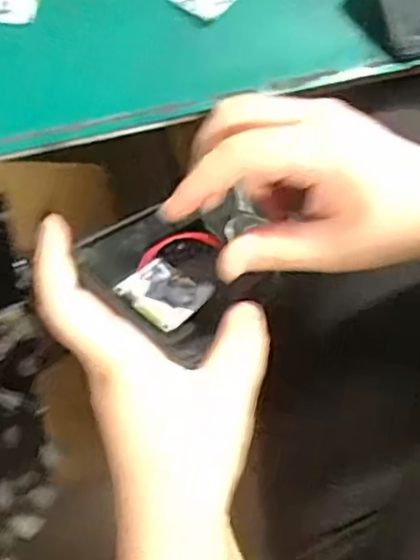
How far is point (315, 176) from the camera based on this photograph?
25.6 cm

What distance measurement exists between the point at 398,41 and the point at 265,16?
3.70 inches

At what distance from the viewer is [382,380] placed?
1.629 feet

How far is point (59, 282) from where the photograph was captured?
0.276 meters

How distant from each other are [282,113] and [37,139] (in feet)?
0.585

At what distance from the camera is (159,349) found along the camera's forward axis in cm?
26.8

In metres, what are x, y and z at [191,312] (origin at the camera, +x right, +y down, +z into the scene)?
(-0.009, 0.015, 0.300)

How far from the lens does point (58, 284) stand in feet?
0.904

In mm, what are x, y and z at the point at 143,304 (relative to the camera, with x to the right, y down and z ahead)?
(-33, 11, 299)

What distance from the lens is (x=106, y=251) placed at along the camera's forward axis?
1.002ft

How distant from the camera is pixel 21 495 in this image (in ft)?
2.552

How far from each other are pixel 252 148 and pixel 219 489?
0.145 metres

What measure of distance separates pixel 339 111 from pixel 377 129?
0.024 m

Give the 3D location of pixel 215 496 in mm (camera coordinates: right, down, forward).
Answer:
(2, 90, 261)

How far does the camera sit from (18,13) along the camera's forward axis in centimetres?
39.8

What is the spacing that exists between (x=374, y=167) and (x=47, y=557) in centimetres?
69.0

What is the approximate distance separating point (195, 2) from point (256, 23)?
4.8 centimetres

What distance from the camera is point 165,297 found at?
30.4cm
